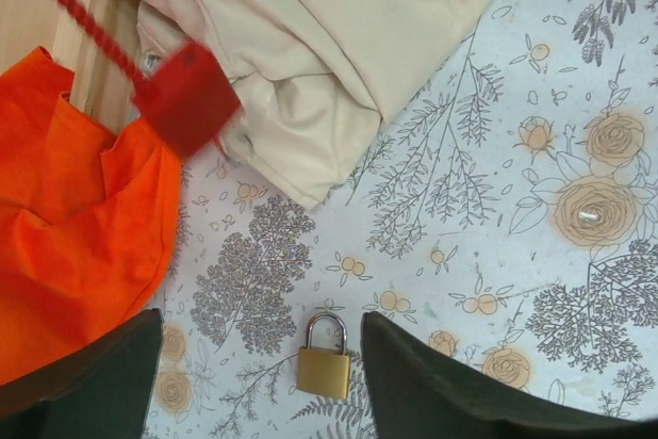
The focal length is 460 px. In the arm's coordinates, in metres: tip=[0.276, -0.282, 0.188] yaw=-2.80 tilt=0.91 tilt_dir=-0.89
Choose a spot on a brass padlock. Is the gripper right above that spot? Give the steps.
Brass padlock: pixel (323, 369)
Spot straight below the gripper: (368, 281)
Offset right in the picture ≈ -0.028 m
Offset up in the picture ≈ -0.062 m
Picture right, in the arm's axes = (cos(yaw), sin(yaw)) = (cos(-2.80), sin(-2.80)) = (-0.942, -0.335)
Picture up, in the arm's axes = (-sin(yaw), cos(yaw)) = (0.335, -0.942)
Move = offset right × picture right + offset up × picture up = -0.028 × (-0.942, -0.335) + (-0.062) × (0.335, -0.942) = (0.006, 0.068) m
Goal = tip + move = (0.276, -0.282) + (0.006, 0.068) = (0.282, -0.214) m
Distance to move = √(0.006² + 0.068²) = 0.068 m
Lined up (within 0.02 m)? 0.068 ≥ 0.02, so no
